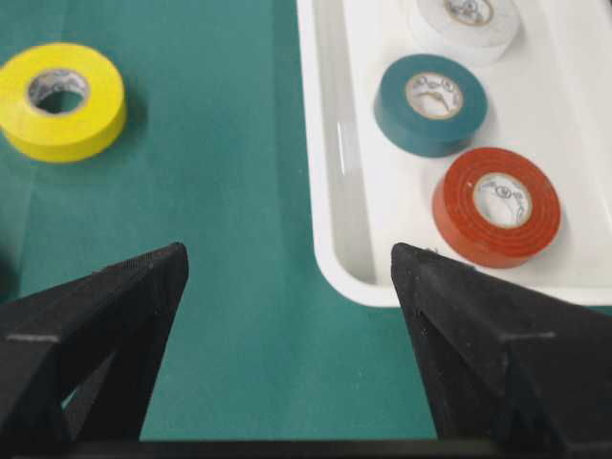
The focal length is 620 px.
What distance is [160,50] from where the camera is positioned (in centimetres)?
40.4

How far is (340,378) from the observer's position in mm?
326

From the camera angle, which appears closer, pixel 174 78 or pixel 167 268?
pixel 167 268

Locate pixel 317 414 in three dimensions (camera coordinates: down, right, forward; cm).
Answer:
(8.9, 0.8, 31.6)

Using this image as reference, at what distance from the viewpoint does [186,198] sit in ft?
1.181

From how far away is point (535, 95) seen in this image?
43.5 cm

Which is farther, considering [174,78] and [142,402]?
[174,78]

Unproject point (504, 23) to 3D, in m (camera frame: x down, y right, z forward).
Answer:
(-0.155, 0.145, 0.447)

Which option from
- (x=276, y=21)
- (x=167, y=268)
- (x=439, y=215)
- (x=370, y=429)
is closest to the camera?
(x=167, y=268)

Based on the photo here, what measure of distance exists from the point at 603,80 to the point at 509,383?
1.307 feet

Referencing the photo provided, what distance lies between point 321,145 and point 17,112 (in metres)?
0.173

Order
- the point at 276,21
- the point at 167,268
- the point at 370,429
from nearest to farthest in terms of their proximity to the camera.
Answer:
the point at 167,268
the point at 370,429
the point at 276,21

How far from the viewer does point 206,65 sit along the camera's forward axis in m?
0.404

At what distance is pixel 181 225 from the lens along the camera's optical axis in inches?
13.87

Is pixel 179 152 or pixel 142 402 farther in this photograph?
pixel 179 152

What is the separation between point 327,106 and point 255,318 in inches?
5.70

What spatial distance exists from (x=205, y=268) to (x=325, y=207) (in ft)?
0.248

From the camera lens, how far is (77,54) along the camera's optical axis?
0.373 metres

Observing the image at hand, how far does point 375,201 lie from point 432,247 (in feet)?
0.144

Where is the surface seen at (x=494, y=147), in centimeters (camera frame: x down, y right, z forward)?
(-5.6, 11.9, 38.3)

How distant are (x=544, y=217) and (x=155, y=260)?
0.951 ft

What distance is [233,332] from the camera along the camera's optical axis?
0.329 metres

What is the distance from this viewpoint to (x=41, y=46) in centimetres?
37.1
